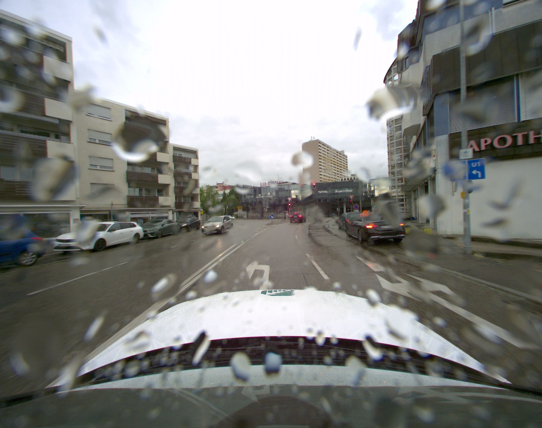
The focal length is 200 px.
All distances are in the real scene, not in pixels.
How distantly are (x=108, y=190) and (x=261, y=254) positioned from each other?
23343mm

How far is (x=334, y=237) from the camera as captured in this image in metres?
12.4

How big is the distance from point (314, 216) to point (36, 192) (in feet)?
230

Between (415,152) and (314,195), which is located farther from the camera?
(314,195)

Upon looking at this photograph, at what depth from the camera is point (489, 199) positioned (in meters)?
9.47

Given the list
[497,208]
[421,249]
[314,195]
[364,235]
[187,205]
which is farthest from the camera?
[314,195]

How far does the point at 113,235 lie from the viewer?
11.3m

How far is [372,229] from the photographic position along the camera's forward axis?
8801 mm

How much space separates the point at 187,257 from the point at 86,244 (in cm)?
623

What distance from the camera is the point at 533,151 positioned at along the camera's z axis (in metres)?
8.55

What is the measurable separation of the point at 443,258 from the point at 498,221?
6033 mm

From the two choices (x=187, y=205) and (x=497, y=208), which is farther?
(x=187, y=205)

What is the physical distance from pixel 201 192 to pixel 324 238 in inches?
1698

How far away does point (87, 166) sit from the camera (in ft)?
68.6

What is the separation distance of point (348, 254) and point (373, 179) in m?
70.0

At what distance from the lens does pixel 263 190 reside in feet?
85.0

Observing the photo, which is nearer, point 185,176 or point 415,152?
point 415,152

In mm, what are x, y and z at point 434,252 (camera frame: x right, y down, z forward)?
(5356, 1304, 6811)

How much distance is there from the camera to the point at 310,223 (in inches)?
1040

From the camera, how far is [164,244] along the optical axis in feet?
38.1

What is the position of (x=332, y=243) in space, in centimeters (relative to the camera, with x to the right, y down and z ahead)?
(275, 145, 974)

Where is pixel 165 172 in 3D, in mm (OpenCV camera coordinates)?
(-14561, -5363, 27040)

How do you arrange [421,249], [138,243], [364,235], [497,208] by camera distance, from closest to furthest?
[421,249], [364,235], [497,208], [138,243]
